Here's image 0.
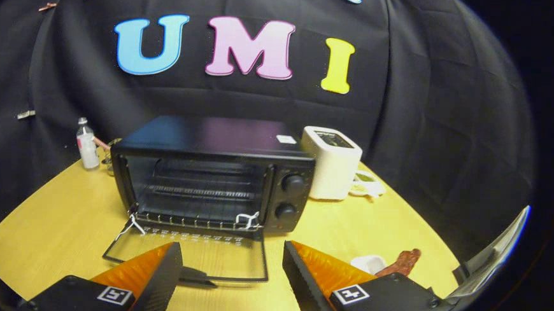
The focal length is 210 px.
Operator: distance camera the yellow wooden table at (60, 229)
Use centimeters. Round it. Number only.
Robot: 23
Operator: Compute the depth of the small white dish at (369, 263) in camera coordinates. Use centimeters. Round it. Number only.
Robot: 29
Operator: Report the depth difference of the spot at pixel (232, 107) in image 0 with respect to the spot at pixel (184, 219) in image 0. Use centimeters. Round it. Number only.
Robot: 51
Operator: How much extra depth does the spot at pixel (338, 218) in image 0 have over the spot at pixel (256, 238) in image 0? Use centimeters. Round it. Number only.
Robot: 9
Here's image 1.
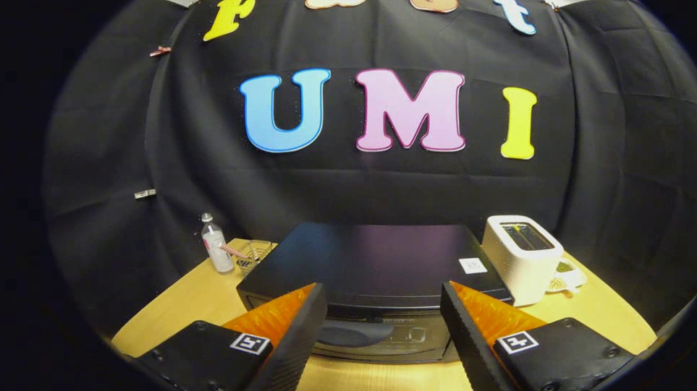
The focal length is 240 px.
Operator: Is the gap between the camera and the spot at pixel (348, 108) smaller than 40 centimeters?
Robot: No.
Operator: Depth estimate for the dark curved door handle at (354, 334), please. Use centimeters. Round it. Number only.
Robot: 20
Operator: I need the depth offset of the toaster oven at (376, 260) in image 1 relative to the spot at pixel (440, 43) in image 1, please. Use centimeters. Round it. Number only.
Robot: -31
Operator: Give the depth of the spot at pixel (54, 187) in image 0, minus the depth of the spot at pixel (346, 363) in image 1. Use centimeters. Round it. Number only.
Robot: 6
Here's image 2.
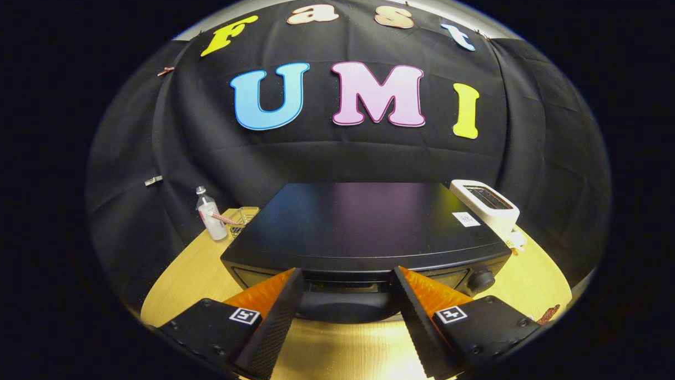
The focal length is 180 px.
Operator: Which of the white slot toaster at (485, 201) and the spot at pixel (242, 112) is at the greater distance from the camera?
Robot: spot at pixel (242, 112)
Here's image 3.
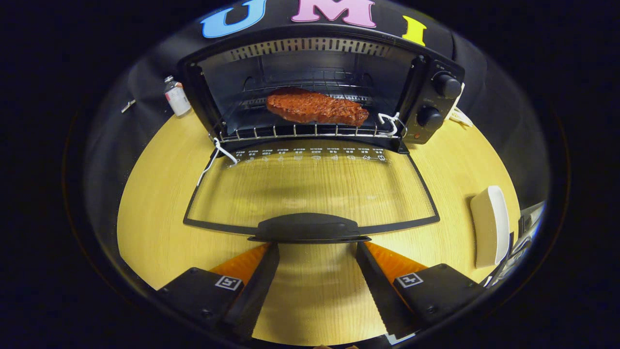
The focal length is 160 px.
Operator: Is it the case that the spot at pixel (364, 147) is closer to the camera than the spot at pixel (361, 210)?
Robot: No.
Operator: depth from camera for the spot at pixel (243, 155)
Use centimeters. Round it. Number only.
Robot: 22
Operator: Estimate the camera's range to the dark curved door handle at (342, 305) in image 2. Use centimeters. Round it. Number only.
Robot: 11
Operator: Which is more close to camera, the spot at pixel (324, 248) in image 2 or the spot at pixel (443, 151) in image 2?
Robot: spot at pixel (324, 248) in image 2
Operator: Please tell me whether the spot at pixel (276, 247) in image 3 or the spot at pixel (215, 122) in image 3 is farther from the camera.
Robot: spot at pixel (215, 122) in image 3
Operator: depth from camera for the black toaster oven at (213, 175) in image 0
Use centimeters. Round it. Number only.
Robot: 45
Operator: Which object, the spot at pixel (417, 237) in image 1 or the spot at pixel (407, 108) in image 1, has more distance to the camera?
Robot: spot at pixel (407, 108) in image 1
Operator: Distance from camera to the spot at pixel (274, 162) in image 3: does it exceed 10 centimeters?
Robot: Yes.
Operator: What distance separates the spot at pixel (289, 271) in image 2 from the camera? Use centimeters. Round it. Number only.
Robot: 13
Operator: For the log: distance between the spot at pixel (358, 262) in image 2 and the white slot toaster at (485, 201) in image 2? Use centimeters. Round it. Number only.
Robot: 35
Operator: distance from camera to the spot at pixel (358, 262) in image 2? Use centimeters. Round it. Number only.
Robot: 14
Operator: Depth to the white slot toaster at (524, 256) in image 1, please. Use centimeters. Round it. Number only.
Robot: 31
